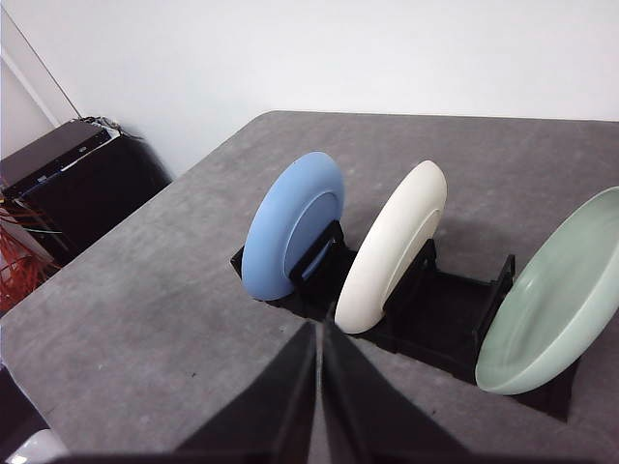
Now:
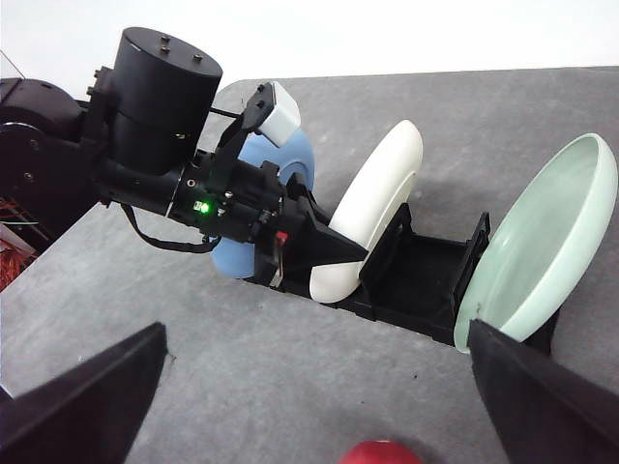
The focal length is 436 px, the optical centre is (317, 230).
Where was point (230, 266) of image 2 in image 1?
[258, 288]
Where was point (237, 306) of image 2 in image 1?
[258, 328]
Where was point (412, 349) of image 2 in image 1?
[432, 384]
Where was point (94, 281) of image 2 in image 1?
[119, 293]
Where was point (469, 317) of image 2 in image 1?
[491, 357]
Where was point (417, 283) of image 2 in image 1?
[439, 319]
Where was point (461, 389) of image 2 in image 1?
[480, 428]
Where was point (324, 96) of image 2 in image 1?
[353, 131]
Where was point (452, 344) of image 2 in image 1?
[473, 382]
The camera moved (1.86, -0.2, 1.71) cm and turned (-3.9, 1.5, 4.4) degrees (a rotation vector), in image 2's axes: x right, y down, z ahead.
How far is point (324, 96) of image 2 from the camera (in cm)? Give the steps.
Same point in image 1: (353, 131)
Lens distortion: small
Corrected for the turn = (353, 131) rotated by (3.9, -1.5, -4.4) degrees = (333, 97)
Disparity in x = 333 - 324 = 9 px, too small to triangulate
Depth ~ 86.9 cm
